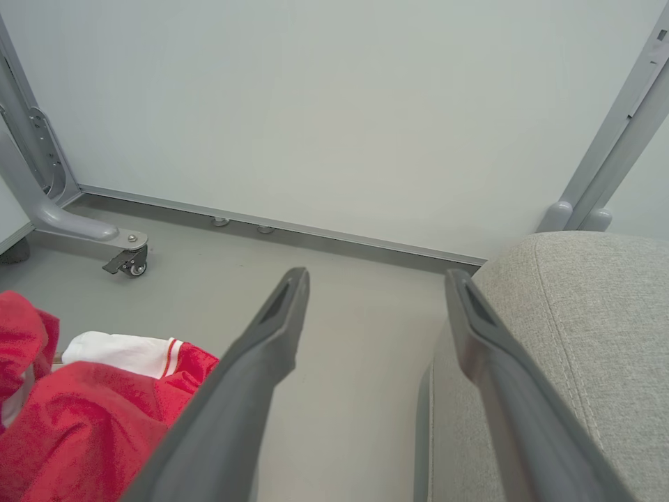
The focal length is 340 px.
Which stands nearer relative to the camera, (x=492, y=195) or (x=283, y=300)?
(x=283, y=300)

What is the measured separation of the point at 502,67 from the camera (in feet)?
1.452

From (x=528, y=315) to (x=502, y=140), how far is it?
0.345 metres

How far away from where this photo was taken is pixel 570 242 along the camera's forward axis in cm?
30.3

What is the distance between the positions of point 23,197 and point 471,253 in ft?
2.665

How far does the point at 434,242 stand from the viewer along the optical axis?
0.659 metres

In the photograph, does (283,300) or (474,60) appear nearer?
(283,300)

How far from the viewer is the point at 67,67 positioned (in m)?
0.582

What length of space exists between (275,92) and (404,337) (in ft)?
1.514

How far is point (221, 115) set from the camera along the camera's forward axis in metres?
0.581

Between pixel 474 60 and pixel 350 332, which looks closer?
pixel 474 60

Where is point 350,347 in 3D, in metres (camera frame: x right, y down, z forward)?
(0.028, 0.166, 0.588)

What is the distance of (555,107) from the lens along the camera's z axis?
45.8 cm

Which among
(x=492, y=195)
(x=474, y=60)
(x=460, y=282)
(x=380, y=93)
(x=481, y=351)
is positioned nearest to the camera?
(x=481, y=351)

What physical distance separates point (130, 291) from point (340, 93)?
0.513 meters

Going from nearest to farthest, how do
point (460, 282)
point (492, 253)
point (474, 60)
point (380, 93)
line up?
point (460, 282) < point (474, 60) < point (380, 93) < point (492, 253)

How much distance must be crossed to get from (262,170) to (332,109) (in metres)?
0.178

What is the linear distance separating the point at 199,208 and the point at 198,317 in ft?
0.771

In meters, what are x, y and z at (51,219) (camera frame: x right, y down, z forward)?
(-0.502, -0.057, 0.635)

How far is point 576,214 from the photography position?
0.551 meters

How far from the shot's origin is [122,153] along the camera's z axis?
0.677 m

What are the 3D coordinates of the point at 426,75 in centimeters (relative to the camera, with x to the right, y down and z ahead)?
(13.1, -24.9, 47.2)

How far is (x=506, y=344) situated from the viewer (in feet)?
0.243
